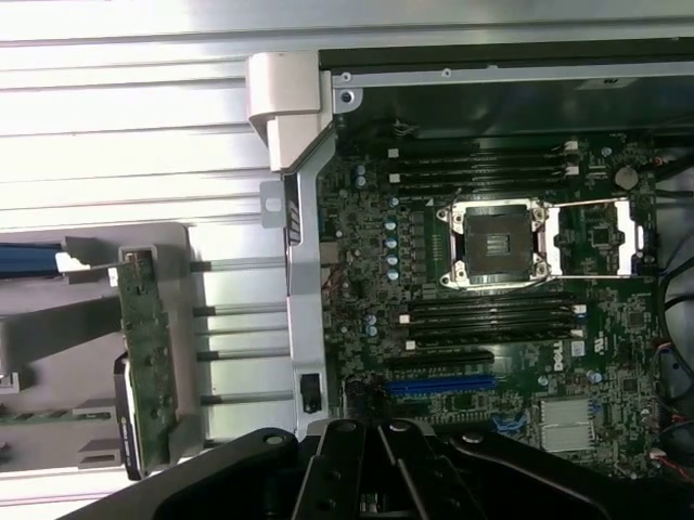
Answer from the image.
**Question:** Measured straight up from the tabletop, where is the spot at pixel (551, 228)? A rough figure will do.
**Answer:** Its height is 2 cm.

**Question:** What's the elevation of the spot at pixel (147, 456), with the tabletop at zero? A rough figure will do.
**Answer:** Its height is 7 cm.

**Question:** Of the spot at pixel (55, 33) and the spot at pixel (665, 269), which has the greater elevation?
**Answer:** The spot at pixel (665, 269) is higher.

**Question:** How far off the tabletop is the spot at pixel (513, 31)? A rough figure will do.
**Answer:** It's 0 cm up.

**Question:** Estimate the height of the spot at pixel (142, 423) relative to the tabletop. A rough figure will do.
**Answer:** It's 8 cm up.

